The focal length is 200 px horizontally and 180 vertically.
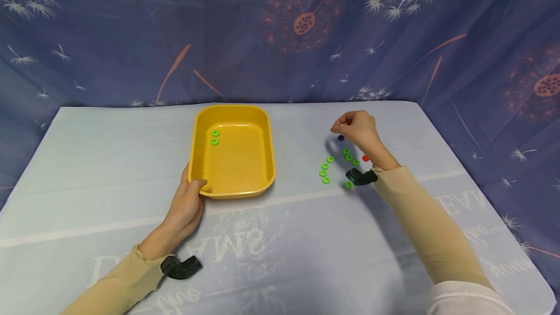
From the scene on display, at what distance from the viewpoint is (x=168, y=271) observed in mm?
310

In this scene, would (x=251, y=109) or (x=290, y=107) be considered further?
(x=290, y=107)

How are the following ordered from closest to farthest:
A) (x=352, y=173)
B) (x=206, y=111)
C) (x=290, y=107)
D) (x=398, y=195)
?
(x=398, y=195)
(x=352, y=173)
(x=206, y=111)
(x=290, y=107)

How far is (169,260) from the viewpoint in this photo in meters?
0.318

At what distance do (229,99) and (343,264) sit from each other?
51.0cm

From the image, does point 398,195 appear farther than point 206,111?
No

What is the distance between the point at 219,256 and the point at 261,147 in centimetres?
26.4

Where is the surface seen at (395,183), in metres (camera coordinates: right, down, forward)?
(0.190, 0.046, 0.330)

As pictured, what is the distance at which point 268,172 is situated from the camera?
1.500ft

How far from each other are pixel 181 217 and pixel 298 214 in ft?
0.720

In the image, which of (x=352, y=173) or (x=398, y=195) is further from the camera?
(x=352, y=173)

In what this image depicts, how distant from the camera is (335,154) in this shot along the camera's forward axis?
50.7 cm

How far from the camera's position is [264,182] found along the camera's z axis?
0.442 metres

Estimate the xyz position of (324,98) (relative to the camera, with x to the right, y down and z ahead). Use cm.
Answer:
(13.2, -19.4, 59.6)

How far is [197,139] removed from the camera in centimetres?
42.8

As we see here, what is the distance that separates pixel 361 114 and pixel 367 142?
7.4 cm

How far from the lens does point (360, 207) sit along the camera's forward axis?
435mm

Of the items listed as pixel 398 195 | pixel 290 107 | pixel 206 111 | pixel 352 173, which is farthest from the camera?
pixel 290 107

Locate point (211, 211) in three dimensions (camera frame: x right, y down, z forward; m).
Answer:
(-0.134, 0.118, 0.403)

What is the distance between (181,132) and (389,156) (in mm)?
446

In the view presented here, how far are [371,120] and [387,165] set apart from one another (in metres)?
0.108

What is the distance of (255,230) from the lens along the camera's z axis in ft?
1.292

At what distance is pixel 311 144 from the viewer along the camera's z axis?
0.566 meters
